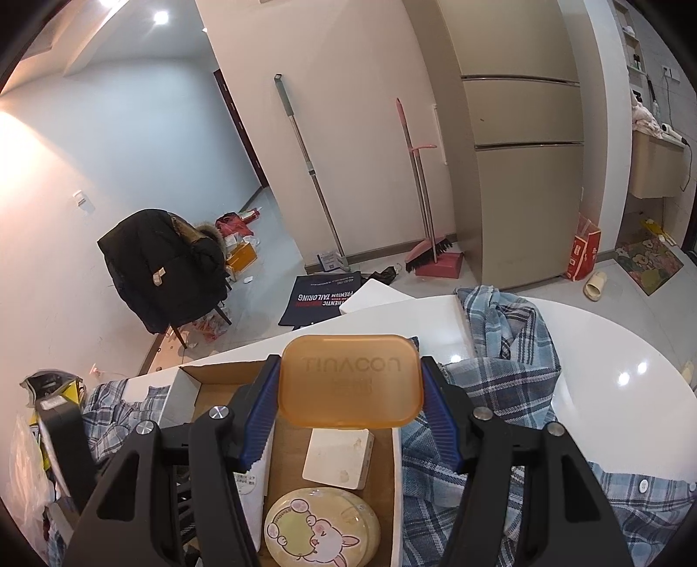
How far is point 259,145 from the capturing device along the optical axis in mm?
1196

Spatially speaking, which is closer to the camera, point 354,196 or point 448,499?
point 448,499

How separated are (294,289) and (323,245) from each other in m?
0.322

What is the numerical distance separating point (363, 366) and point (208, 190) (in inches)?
126.20

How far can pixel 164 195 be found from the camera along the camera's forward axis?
76.70 inches

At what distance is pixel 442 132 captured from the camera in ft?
3.559

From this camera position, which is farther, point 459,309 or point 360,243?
point 360,243

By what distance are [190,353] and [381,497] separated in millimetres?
1743

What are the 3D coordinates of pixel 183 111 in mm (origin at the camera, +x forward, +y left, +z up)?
(2143, 1913, 2098)

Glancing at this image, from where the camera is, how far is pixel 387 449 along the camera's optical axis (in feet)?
0.587

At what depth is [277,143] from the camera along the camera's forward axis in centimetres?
118.9

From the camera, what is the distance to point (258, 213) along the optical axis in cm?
300.7

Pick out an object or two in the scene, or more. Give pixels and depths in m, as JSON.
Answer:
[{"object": "orange case", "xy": [351, 379], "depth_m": 0.105}]

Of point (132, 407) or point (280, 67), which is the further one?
point (280, 67)

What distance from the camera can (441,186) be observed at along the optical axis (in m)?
1.292

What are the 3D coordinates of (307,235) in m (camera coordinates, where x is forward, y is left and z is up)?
(1.551, 0.238, 0.329)

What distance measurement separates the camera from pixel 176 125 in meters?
2.055

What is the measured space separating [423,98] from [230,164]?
3004mm
